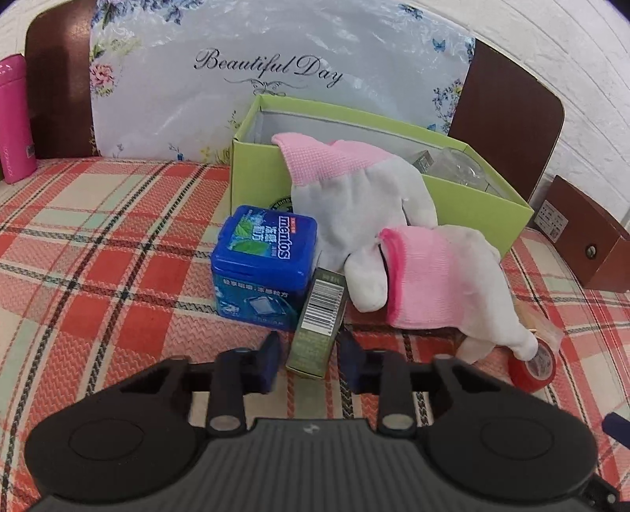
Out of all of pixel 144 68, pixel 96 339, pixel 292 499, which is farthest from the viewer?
pixel 144 68

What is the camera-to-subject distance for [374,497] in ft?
0.128

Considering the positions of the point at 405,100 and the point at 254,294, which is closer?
the point at 254,294

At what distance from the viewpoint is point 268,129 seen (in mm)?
311

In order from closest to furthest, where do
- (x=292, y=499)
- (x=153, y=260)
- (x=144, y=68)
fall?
1. (x=292, y=499)
2. (x=153, y=260)
3. (x=144, y=68)

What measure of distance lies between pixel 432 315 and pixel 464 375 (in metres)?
0.091

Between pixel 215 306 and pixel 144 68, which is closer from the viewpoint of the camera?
pixel 215 306

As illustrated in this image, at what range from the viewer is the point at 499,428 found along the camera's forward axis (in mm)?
50

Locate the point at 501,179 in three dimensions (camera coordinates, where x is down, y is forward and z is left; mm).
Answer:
(-96, 263, -210)

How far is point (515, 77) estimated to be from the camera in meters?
0.261

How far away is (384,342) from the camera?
19.1 centimetres

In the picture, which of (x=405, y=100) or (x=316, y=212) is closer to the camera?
(x=316, y=212)

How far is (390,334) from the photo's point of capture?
0.646 ft

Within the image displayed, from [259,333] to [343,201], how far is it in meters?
0.100

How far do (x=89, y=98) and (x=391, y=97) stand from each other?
39.5 centimetres

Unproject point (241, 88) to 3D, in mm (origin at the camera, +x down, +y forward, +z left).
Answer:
(-205, 287, 79)

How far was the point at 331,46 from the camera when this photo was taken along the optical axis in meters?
0.256

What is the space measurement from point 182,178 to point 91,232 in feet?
0.394

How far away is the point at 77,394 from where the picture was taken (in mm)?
117

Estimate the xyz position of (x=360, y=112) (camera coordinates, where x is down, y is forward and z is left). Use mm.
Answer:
(-178, 301, -57)

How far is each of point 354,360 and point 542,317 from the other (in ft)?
0.858

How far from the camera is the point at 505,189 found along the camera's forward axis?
0.839 ft

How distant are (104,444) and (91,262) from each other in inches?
7.70
